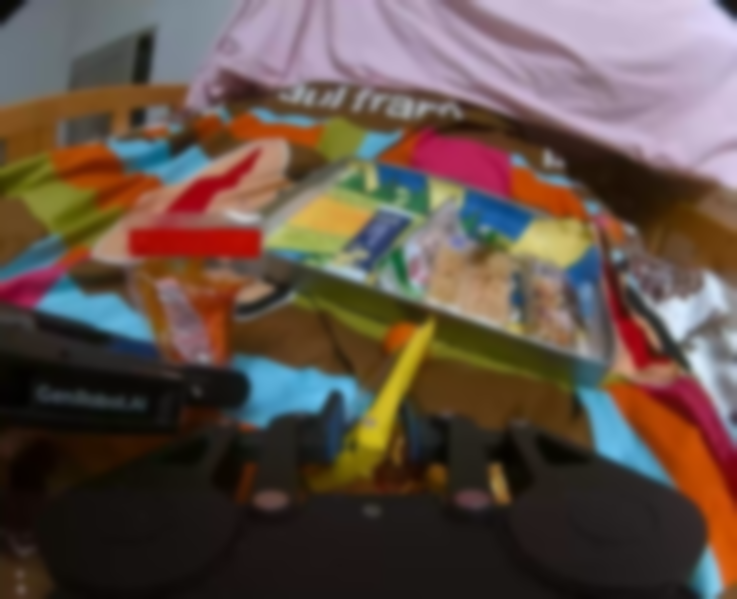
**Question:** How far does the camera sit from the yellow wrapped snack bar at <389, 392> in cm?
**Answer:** The distance between the lens and the yellow wrapped snack bar at <389, 392> is 13.1cm.

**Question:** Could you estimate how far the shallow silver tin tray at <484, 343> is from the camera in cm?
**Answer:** From the viewpoint of this photo, the shallow silver tin tray at <484, 343> is 24.1cm away.

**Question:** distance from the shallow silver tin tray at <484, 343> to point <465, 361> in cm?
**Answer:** Between the shallow silver tin tray at <484, 343> and point <465, 361>, the distance is 2.0cm.

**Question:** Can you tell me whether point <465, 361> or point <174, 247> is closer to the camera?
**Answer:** From the camera's viewpoint, the closer of point <465, 361> and point <174, 247> is point <174, 247>.

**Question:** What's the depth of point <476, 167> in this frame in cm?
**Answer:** Point <476, 167> lies at roughly 44.2cm from the camera.

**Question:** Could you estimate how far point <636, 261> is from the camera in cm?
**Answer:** Point <636, 261> appears at a camera distance of 37.4cm.

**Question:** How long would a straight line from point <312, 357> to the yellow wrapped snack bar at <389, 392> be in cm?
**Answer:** Measured point to point, point <312, 357> and the yellow wrapped snack bar at <389, 392> are 10.5cm apart.

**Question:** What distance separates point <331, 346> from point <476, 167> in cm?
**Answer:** Between point <331, 346> and point <476, 167>, the distance is 35.9cm.

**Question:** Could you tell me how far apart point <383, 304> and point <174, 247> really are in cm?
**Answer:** The Euclidean distance from point <383, 304> to point <174, 247> measures 15.8cm.

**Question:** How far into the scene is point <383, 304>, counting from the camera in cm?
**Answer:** The camera is separated from point <383, 304> by 25.8cm.

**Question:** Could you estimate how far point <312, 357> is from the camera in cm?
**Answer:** Relative to the camera, point <312, 357> sits at a depth of 22.5cm.

